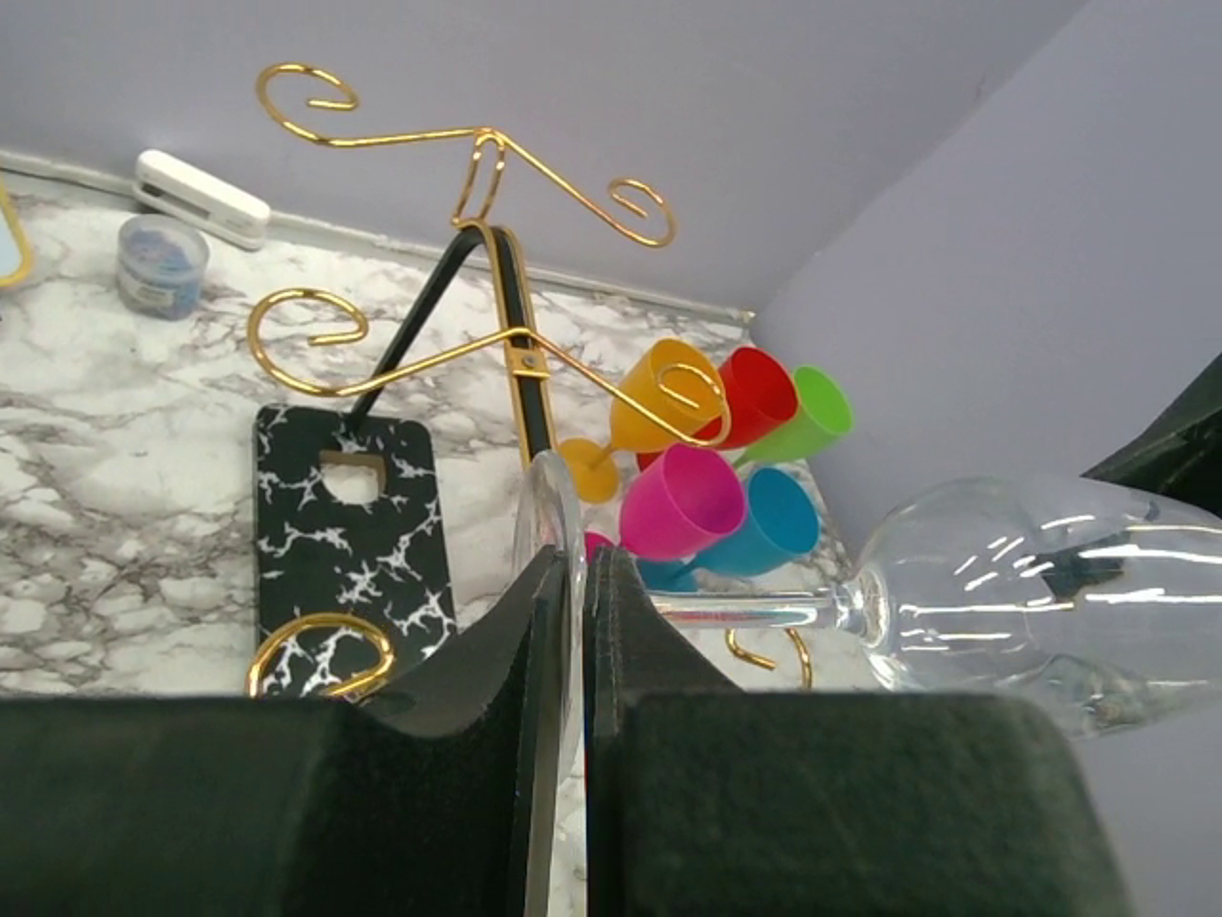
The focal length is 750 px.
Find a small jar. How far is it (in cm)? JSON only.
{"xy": [163, 253], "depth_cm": 54.7}
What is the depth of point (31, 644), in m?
0.433
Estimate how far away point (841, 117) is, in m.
0.811
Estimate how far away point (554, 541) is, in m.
0.152
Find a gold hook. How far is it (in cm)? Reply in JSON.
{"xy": [482, 134], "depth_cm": 43.6}
